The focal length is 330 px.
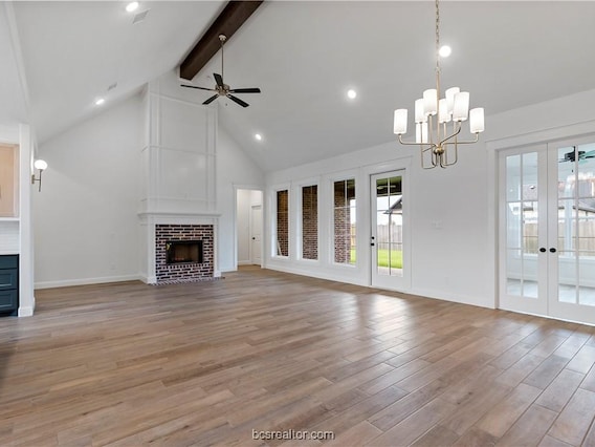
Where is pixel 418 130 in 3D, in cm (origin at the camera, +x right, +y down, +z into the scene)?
(125, -96, 338)

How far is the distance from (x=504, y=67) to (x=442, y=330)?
11.0 ft

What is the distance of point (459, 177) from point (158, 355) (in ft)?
15.9

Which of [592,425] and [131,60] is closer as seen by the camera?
[592,425]

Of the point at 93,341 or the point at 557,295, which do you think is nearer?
the point at 93,341

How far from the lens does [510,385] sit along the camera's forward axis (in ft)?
8.32

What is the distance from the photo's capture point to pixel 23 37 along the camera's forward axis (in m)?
2.89

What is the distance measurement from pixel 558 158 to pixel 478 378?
3337 mm

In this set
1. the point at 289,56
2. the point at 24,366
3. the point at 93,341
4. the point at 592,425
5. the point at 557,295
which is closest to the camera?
the point at 592,425

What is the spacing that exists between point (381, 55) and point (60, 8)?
3.81 metres

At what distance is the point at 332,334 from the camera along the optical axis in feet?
12.1

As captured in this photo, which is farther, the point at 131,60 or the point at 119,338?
the point at 131,60

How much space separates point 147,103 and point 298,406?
703 cm

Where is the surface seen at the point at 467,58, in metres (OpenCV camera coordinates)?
(2.17, -2.11, 4.20)

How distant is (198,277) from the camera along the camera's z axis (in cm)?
759

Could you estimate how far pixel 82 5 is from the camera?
2.92 meters

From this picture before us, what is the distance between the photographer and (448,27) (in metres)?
3.91

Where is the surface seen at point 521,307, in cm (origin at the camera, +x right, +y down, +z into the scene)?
(314, 118, 463)

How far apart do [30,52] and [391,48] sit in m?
4.22

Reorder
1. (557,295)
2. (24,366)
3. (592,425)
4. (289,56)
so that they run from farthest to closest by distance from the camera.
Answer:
(289,56)
(557,295)
(24,366)
(592,425)

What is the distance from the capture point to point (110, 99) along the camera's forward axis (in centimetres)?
626

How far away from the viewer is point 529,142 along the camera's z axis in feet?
14.8

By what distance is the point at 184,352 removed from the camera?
318cm
